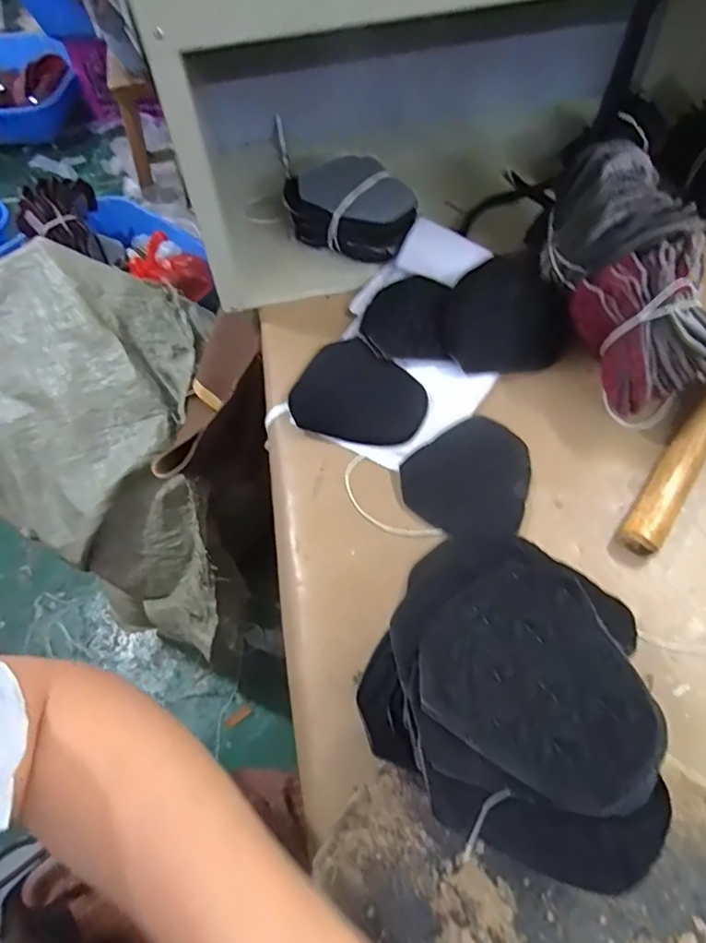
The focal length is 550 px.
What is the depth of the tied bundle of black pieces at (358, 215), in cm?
54.5
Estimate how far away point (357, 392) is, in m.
0.455
